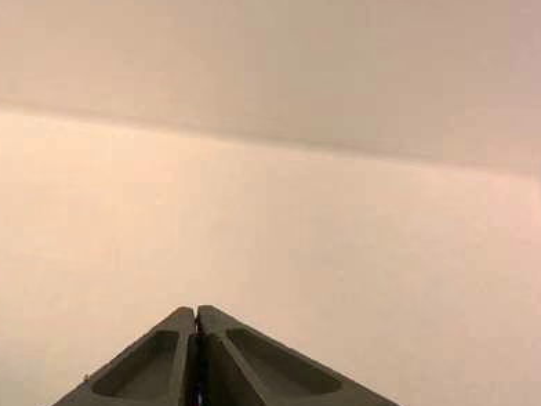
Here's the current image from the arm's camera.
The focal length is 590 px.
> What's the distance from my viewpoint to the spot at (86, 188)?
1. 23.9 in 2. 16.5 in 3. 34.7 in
1
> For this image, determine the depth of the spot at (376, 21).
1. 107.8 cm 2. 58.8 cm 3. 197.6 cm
2
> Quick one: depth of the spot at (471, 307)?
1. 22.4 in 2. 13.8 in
1
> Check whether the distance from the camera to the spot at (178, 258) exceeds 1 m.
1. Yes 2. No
2
